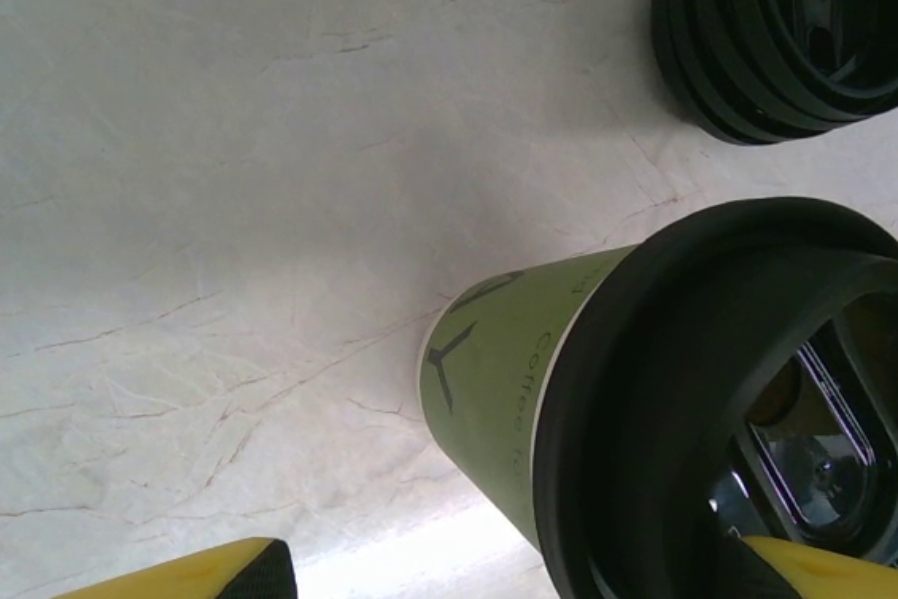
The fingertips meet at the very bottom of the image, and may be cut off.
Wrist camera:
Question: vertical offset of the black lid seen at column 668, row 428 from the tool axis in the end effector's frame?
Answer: Up 2.3 centimeters.

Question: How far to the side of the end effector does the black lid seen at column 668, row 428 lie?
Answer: Right 2.2 centimeters.

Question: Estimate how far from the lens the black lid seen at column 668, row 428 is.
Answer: About 8.5 centimeters.

